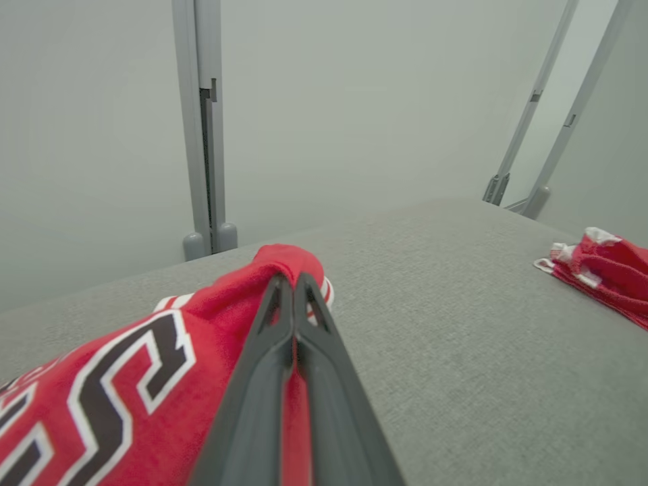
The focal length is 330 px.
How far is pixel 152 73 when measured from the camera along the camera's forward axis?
1.419ft

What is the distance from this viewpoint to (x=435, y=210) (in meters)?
0.545

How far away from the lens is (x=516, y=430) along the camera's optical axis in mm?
216

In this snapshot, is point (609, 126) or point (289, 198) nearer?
point (289, 198)

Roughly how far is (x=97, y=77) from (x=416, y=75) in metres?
0.623

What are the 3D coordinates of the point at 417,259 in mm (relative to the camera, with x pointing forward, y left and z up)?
(384, -104, -19)

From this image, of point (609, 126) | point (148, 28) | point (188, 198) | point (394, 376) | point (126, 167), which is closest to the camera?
point (394, 376)

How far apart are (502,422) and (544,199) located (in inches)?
43.16

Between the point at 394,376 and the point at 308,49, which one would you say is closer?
the point at 394,376

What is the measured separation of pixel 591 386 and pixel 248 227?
0.567 meters

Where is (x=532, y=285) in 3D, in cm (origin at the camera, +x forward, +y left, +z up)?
(37.2, -22.3, -4.5)

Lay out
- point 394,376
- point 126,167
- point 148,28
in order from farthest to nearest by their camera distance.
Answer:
point 126,167
point 148,28
point 394,376

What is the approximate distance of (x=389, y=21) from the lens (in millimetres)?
638

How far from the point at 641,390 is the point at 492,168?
100.9 centimetres

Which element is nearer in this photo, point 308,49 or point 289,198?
point 308,49

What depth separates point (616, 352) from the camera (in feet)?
0.980

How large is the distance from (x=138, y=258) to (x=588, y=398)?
0.592 m

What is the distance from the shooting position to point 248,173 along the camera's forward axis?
61.6cm

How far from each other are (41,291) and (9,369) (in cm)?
34.7

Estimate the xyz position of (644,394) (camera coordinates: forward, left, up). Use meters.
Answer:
(0.263, -0.246, -0.116)

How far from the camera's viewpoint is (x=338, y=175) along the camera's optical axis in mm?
755

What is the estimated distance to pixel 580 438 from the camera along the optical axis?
0.721 ft

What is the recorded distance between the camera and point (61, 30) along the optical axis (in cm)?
34.9
